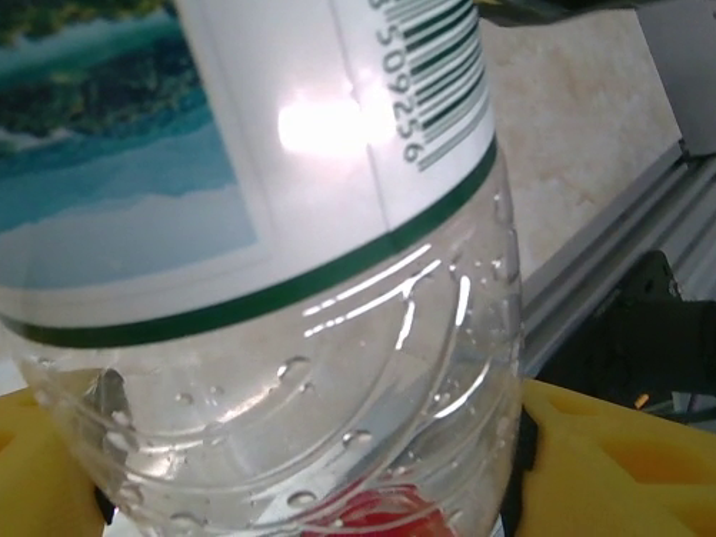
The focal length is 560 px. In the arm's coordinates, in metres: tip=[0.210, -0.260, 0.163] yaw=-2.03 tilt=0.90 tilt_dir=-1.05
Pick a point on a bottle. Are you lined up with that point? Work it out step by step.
Bottle: pixel (285, 209)
Going straight down, the gripper lands at: (308, 403)
Error right in the picture ~ -0.031 m
Error up in the picture ~ 0.022 m
Picture right, in the arm's axes = (cos(yaw), sin(yaw)) = (cos(-2.03), sin(-2.03)) = (-0.443, -0.896)
Picture up, in the arm's axes = (-sin(yaw), cos(yaw)) = (0.896, -0.443)
Move = error right * picture right + error up * picture up = -0.031 * (-0.443, -0.896) + 0.022 * (0.896, -0.443) = (0.033, 0.018) m
Target = tip + move = (0.210, -0.260) + (0.033, 0.018) = (0.243, -0.242) m
Distance to move = sqrt(0.033**2 + 0.018**2) = 0.038 m
Lined up (within 0.02 m)? 0.038 >= 0.02, so no
